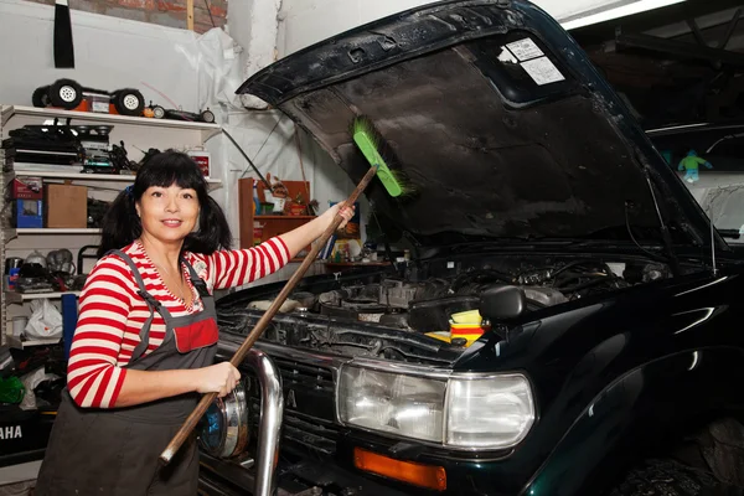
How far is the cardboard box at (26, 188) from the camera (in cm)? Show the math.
Endpoints: (10, 188), (43, 188)
True span ≈ 25.3 cm
Span in the image = 43 − 10 = 33 px
Focal length ≈ 600 px
Distance from the camera = focal length × true span / span in the image = 600 × 25.3 / 33 = 460.0 cm
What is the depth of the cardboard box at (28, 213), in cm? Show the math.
Endpoints: (13, 212), (43, 212)
True span ≈ 23.1 cm
Span in the image = 43 − 13 = 30 px
Distance from the camera = focal length × true span / span in the image = 600 × 23.1 / 30 = 462.0 cm
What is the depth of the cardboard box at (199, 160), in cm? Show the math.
Endpoints: (189, 150), (209, 177)
True span ≈ 31.0 cm
Span in the image = √((209 − 189)² + (177 − 150)²) = 34 px
Distance from the camera = focal length × true span / span in the image = 600 × 31.0 / 34 = 547.1 cm
